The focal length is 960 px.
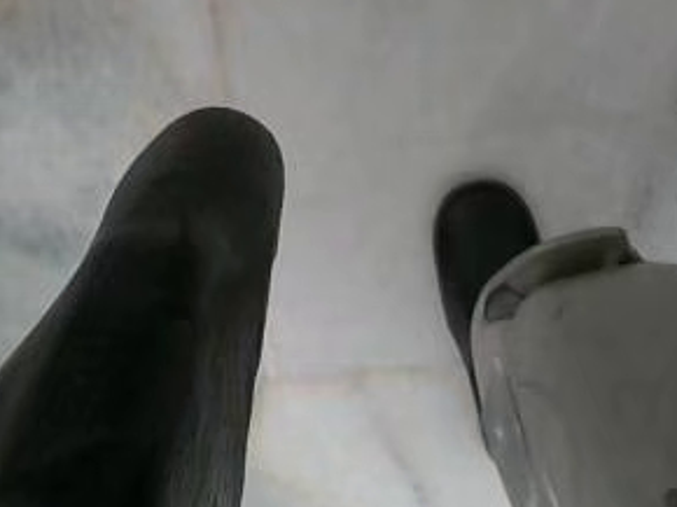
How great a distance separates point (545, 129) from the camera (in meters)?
0.604

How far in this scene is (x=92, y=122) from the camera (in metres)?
0.631

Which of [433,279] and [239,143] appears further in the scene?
[433,279]

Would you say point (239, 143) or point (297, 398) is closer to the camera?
point (239, 143)

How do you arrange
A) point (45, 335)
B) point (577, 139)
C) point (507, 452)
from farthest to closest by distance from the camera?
point (577, 139) > point (507, 452) > point (45, 335)

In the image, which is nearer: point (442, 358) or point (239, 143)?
point (239, 143)

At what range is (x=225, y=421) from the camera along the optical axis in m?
0.080

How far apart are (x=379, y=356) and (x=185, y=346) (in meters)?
0.583

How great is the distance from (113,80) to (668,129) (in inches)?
14.36

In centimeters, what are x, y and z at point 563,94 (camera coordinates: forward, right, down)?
(59.9, 14.6, -10.3)

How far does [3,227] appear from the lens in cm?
65.1

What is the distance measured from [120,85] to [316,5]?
0.139 m

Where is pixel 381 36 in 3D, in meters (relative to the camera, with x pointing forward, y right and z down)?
(0.601, 0.028, -0.140)

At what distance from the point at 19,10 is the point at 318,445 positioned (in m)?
0.349

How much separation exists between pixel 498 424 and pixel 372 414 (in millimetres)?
342

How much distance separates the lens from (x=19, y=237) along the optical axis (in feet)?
2.138

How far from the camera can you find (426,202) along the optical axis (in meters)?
0.621

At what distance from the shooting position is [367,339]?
64.4 centimetres

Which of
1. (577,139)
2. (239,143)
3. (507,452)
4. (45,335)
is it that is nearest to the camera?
(45,335)

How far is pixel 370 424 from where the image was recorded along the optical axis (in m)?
0.656

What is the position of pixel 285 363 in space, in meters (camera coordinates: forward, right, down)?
(0.653, -0.034, 0.072)

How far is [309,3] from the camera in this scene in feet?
1.971

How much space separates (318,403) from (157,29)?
270 millimetres
